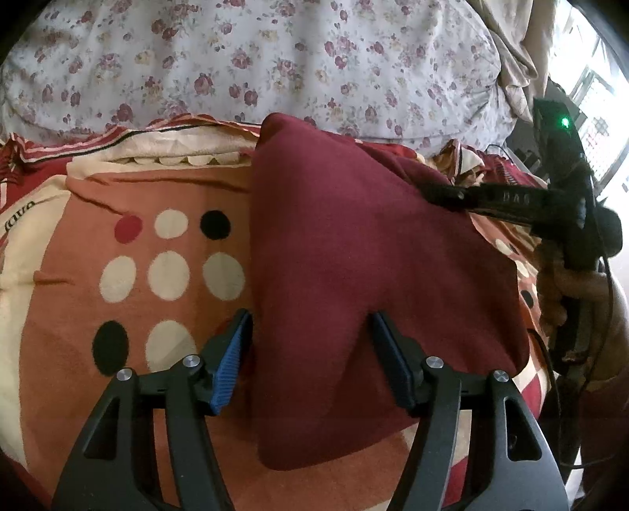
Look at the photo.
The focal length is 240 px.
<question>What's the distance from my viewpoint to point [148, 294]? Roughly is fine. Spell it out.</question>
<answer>Twelve centimetres</answer>
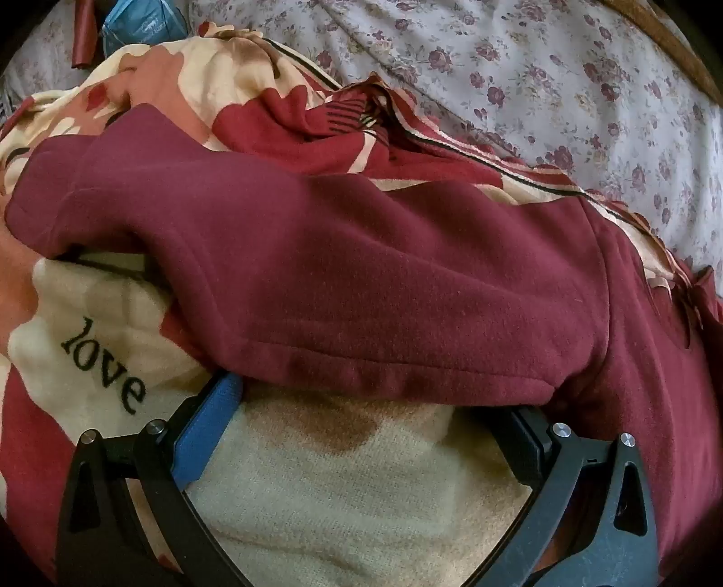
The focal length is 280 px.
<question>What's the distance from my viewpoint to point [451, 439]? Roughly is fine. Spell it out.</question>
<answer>Eight centimetres</answer>
